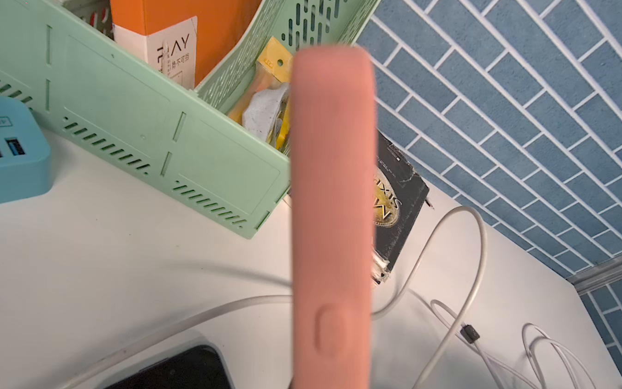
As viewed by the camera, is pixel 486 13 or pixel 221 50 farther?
pixel 486 13

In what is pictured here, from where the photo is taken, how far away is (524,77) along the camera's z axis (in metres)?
0.441

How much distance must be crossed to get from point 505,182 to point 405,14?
1.133 feet

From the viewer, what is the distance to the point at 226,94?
31.1 cm

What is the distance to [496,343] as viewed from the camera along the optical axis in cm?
38.3

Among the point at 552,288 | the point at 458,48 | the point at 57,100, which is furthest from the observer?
the point at 552,288

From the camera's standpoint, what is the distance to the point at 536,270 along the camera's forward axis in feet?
1.973

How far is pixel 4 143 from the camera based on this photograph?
18.0 centimetres

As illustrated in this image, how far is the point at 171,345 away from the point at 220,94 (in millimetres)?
193

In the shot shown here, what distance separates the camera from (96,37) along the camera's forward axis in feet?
0.597

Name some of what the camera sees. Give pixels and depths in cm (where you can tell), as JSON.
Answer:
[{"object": "pink phone", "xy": [332, 240]}, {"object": "green rack", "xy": [81, 62], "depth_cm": 19.3}]

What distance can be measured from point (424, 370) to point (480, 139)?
0.376 meters

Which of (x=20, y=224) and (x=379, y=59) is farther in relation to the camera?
(x=379, y=59)

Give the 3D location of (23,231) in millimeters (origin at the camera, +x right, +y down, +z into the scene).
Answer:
(-166, 20, 185)

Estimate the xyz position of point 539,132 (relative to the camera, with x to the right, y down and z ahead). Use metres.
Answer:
(0.372, -0.093, 0.491)

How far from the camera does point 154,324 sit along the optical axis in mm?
194

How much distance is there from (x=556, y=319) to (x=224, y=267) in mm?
598

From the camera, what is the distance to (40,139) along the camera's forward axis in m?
0.191
